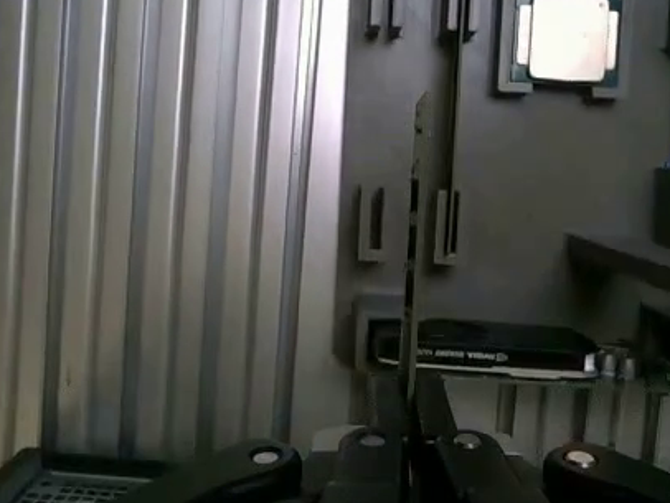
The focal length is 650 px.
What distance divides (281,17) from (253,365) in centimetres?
17.9

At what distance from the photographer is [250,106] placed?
32.6cm

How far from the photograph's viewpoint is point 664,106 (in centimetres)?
32.2

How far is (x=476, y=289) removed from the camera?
33.1 centimetres

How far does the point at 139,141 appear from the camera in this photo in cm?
32.8

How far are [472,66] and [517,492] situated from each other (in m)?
0.262

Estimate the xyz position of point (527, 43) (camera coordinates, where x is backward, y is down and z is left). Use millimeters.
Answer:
(-305, -101, -93)

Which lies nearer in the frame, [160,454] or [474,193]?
[474,193]

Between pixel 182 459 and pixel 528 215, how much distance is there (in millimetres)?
219

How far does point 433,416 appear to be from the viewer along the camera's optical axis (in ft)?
0.415

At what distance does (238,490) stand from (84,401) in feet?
0.898

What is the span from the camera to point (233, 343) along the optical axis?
1.117ft

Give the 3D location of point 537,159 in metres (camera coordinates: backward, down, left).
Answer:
(-0.324, -0.047, -0.102)

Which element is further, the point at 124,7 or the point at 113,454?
the point at 113,454

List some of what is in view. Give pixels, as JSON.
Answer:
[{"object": "thin green ram stick", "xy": [415, 235]}]

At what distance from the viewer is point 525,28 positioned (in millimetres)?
304

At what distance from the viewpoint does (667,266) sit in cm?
23.1
